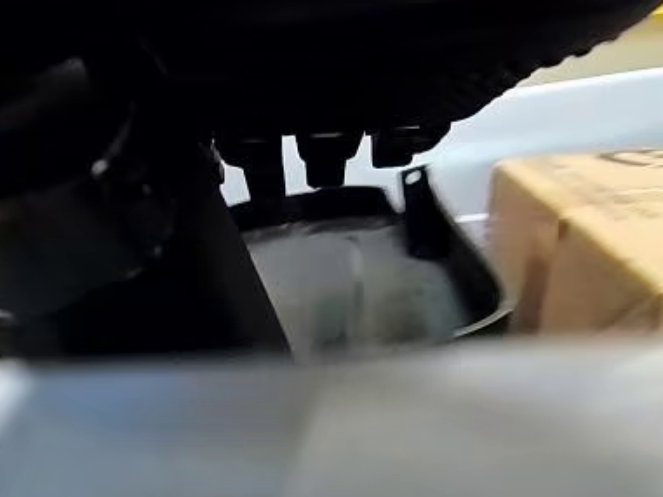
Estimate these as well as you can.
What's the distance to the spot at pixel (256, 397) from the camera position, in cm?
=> Approx. 6.2 cm
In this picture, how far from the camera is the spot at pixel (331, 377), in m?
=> Approx. 0.063 m
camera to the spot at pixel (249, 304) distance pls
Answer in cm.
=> Approx. 7.0 cm
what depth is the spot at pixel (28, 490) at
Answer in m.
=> Approx. 0.055 m
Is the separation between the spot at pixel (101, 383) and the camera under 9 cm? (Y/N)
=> Y
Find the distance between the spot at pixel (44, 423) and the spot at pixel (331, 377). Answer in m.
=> Approx. 0.037 m
